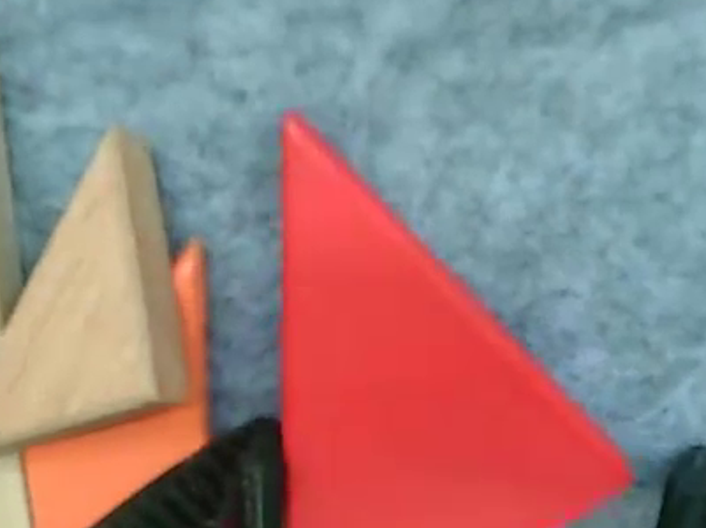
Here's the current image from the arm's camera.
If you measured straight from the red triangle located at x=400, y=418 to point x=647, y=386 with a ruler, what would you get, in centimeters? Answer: I'd say 3.6 centimeters.
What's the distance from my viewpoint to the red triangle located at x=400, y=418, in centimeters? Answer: Around 10.2 centimeters.
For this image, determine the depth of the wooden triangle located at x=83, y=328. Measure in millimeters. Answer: I'd estimate 94 millimeters.
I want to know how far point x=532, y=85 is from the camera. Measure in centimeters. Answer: About 9.8 centimeters from the camera.
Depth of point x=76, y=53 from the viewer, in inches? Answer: I'd estimate 3.8 inches.
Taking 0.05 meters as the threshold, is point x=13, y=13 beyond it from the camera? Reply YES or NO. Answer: YES
